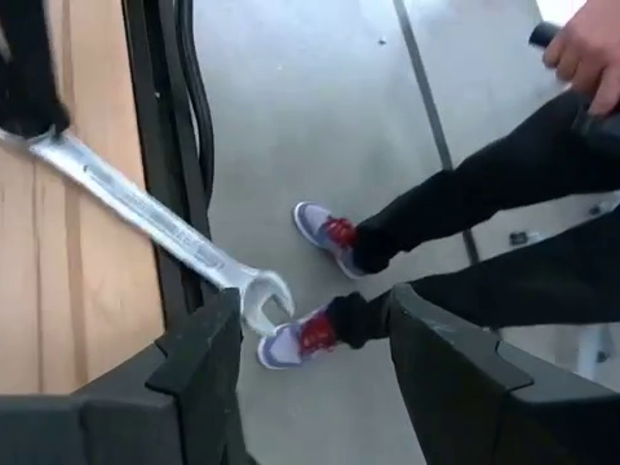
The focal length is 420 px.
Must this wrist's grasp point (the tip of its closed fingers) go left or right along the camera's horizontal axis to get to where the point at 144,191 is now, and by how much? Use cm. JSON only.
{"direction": "left", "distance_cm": 5.6}

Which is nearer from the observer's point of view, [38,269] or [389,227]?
[38,269]

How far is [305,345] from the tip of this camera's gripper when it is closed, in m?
0.873

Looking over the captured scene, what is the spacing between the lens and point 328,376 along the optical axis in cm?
106.5

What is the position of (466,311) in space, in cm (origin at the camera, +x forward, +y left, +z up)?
(86.3, -31.3, -16.0)

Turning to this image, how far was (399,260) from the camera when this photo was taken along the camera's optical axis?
4.334 ft

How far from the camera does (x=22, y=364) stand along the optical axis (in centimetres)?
10.2

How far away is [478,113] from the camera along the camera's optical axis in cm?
188.7

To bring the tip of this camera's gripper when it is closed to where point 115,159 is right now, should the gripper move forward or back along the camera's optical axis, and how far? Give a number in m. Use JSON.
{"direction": "forward", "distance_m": 0.021}

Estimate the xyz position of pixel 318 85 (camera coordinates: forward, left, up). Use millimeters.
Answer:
(1321, -23, 460)

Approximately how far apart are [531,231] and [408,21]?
3.280ft

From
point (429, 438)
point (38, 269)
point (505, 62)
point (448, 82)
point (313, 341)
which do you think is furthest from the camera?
point (505, 62)

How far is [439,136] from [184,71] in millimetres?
1639

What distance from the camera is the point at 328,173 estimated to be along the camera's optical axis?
124.4 cm

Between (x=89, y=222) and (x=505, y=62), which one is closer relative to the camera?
(x=89, y=222)

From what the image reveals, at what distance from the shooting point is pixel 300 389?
39.64 inches

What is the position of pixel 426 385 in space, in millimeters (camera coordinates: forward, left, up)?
(84, -23, -30)

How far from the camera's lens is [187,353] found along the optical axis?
68mm

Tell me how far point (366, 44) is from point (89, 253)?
1594mm

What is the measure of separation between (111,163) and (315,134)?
116.3cm

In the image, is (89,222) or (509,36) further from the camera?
(509,36)

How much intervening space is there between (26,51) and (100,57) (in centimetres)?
3.1

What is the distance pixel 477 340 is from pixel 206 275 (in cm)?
8.7

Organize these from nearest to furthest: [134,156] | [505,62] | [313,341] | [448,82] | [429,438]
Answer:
1. [429,438]
2. [134,156]
3. [313,341]
4. [448,82]
5. [505,62]

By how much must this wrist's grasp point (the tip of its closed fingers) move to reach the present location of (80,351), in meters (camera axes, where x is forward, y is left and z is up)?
(0.001, 0.065, -0.013)

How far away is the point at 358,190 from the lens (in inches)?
51.24

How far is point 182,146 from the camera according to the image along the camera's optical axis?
0.478 ft
